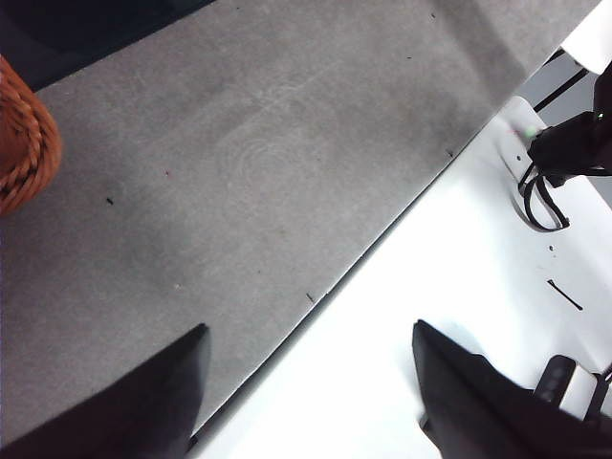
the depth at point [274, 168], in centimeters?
35.2 centimeters.
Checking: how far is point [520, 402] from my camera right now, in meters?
0.079 meters.
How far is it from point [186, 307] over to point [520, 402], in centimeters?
25.3 centimeters.
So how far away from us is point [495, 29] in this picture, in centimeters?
53.0 centimeters.
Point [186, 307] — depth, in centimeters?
29.8 centimeters.
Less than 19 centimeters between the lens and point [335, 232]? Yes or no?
No.
